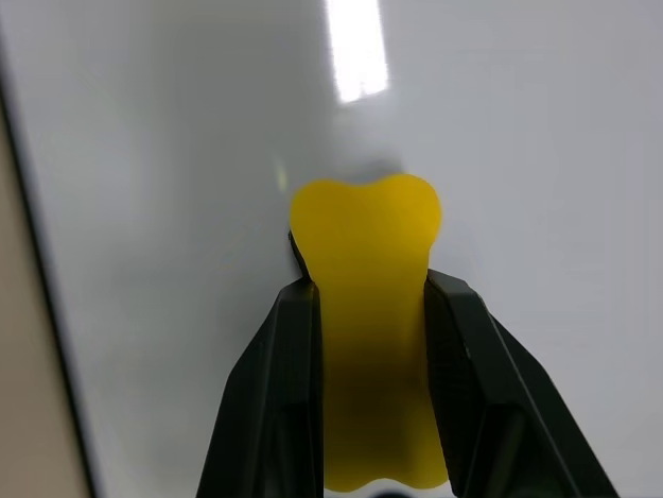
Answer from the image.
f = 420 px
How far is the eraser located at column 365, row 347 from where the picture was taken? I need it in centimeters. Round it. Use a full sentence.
The z-distance from the camera to the eraser located at column 365, row 347 is 9 cm.

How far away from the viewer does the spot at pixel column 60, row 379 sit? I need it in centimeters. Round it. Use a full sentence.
The spot at pixel column 60, row 379 sits 12 cm from the camera.

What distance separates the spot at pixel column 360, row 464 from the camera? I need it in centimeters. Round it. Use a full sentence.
The distance from the camera to the spot at pixel column 360, row 464 is 9 cm.

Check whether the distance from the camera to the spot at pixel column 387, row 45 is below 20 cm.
Yes.

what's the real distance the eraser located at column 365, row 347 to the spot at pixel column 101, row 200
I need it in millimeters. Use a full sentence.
The vector from the eraser located at column 365, row 347 to the spot at pixel column 101, row 200 has a length of 77 mm.

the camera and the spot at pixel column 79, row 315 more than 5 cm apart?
Yes.

